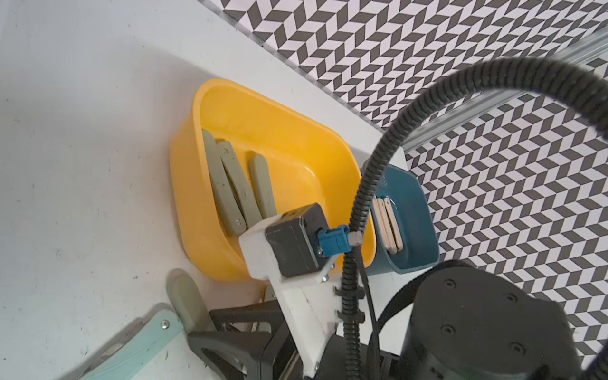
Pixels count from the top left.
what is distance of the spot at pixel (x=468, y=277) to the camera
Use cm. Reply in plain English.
The distance between the lens and the spot at pixel (x=468, y=277) is 15.1 centimetres.
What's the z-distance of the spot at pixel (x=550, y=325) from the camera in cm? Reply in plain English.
The camera sees the spot at pixel (x=550, y=325) at a depth of 13.3 centimetres.
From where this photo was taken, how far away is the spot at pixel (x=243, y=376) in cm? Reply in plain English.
Seen from the camera, the spot at pixel (x=243, y=376) lies at a depth of 22.4 centimetres.
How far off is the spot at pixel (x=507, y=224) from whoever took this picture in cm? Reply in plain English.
The distance between the lens and the spot at pixel (x=507, y=224) is 74.1 centimetres.
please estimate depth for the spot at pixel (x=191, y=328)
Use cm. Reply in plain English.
The camera is separated from the spot at pixel (x=191, y=328) by 25.0 centimetres.
